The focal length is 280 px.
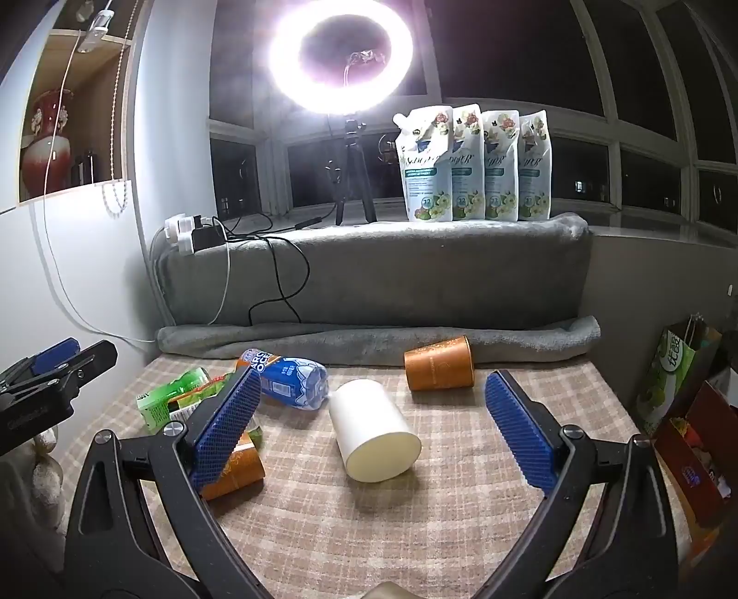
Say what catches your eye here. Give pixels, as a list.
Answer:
- paper bag (671, 372)
- ring light (341, 59)

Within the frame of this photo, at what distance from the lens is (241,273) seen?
0.458 meters

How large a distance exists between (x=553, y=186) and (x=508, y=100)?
42.4cm

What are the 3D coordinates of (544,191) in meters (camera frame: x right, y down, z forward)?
(0.325, -0.188, 0.440)

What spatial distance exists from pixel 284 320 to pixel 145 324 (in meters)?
0.366

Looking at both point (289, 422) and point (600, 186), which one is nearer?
point (289, 422)

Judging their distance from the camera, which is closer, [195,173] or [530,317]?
[530,317]

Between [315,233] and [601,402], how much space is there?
0.487 metres

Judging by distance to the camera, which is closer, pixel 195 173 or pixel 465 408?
pixel 465 408

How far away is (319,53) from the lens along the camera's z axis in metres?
0.407

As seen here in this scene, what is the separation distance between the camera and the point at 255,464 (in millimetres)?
219

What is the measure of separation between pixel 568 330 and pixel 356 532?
399 millimetres

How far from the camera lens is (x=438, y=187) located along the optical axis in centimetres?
46.8

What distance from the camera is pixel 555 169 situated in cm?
97.1

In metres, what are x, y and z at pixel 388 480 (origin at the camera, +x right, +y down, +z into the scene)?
(0.017, 0.186, 0.234)

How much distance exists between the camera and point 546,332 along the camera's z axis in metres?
0.367

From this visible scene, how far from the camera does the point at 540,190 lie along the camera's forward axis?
444 millimetres

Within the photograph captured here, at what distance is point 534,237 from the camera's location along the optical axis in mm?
367
